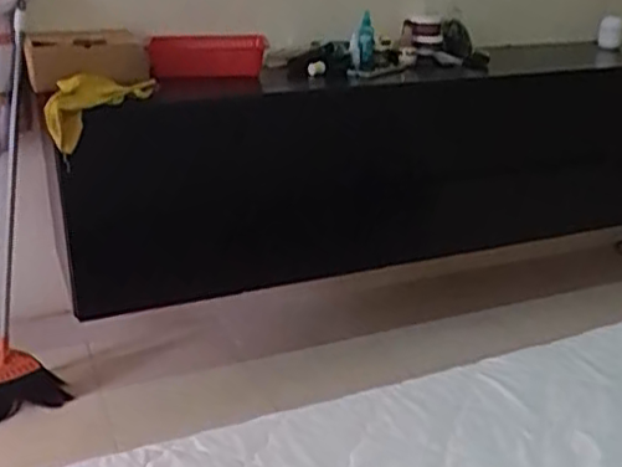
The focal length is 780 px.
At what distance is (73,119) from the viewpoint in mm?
1548

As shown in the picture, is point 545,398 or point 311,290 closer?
point 545,398

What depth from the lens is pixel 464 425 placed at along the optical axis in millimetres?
1014

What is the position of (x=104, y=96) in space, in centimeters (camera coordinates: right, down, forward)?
(-40.9, -27.3, 157.0)

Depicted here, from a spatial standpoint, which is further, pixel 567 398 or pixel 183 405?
pixel 183 405

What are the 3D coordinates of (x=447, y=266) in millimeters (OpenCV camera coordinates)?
(415, 100, 2355)

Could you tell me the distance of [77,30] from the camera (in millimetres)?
1681

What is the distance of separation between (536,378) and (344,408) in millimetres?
286

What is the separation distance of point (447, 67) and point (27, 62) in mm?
1064

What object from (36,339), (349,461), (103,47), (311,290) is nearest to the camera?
(349,461)

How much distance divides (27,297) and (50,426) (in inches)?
13.03

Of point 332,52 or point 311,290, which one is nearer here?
point 332,52

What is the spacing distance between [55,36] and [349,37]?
65.3 cm

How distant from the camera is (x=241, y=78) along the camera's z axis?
1.868 m

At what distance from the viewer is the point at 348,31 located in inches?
72.24

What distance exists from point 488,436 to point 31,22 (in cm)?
130.7

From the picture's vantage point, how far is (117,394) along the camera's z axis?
82.09 inches

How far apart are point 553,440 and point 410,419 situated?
18.6 centimetres

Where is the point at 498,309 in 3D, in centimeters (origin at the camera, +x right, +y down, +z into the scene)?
(68.5, 27.9, 282.6)

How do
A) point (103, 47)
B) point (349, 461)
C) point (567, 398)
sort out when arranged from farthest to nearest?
point (103, 47), point (567, 398), point (349, 461)

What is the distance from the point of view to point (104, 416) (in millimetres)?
2028

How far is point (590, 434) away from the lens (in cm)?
100.2

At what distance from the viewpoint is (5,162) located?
190.6 cm
